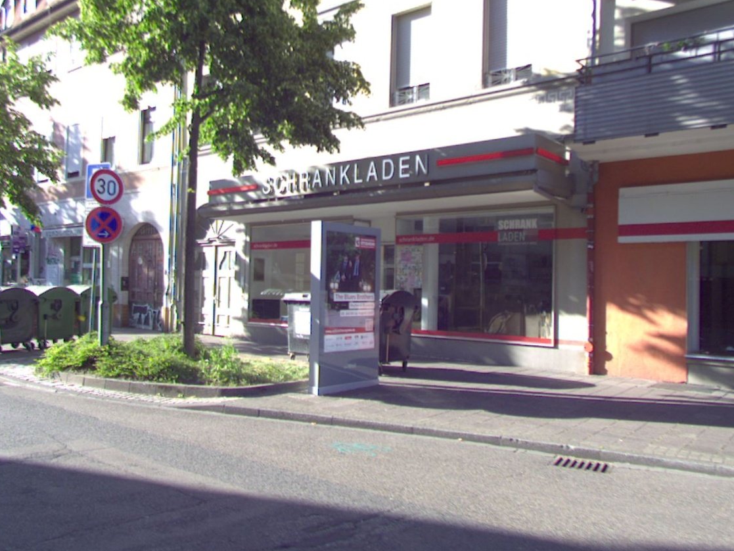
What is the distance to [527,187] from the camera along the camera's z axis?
11.2m

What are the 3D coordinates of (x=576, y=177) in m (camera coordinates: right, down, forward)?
(3.80, -1.73, 12.22)

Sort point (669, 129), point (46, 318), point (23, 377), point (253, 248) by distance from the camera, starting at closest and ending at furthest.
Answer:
1. point (669, 129)
2. point (23, 377)
3. point (46, 318)
4. point (253, 248)

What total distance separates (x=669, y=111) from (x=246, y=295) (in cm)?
1127

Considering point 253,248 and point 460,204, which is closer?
point 460,204

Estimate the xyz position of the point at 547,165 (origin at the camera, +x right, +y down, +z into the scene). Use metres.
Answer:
(3.09, -1.84, 11.52)

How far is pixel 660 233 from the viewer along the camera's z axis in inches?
441

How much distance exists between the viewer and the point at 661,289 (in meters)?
11.3

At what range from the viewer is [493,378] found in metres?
11.5

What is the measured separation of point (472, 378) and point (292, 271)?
8524 millimetres

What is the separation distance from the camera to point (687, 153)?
11080mm

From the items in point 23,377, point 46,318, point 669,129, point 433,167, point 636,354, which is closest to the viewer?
point 669,129

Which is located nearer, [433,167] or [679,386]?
[679,386]

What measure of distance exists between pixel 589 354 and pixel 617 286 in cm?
124

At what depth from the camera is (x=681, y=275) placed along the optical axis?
11097 millimetres

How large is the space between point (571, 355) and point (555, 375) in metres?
0.55

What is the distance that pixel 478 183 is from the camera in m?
11.7

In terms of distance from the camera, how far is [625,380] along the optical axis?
11.4 meters

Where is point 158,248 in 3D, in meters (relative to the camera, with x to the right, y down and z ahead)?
(-6.70, -0.86, 20.66)

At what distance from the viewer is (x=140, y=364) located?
9.77 meters

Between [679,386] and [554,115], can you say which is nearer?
[679,386]

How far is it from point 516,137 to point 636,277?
308 centimetres

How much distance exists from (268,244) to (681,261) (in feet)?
32.4
